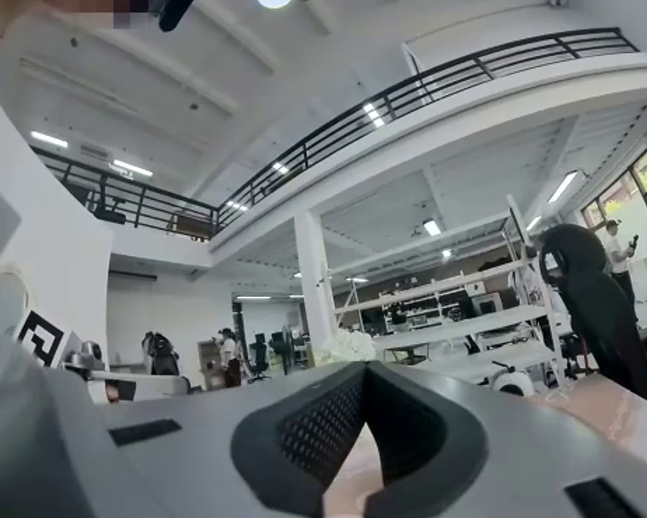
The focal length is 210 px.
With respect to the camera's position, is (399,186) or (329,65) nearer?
(399,186)

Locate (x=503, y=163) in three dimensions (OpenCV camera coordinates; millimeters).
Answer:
(2330, -1318, 2020)

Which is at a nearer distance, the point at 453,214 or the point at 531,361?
the point at 531,361

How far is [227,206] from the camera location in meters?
4.34

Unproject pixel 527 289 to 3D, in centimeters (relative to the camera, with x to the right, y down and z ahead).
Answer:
(188.6, 29.7, 140.4)

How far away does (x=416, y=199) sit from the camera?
291.5cm

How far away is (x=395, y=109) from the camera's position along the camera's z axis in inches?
82.56

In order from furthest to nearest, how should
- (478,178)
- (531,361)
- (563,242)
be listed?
1. (478,178)
2. (531,361)
3. (563,242)

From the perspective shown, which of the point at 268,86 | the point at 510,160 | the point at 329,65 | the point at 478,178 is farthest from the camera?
the point at 268,86

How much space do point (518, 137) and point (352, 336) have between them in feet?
9.54

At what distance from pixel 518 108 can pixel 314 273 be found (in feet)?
8.44

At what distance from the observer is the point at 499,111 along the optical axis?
122.0cm

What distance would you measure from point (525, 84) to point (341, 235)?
3.40m

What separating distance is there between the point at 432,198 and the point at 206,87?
5.01m

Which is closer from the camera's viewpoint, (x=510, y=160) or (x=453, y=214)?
(x=510, y=160)

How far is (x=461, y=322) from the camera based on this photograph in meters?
1.79

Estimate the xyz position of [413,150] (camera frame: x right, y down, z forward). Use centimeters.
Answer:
(81.5, -103.8, 173.2)

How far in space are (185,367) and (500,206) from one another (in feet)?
23.32

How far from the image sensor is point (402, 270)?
5.54m

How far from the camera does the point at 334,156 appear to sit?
7.360 feet

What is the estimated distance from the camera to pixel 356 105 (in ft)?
7.92

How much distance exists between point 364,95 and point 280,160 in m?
2.92

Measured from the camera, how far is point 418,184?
256.5 cm
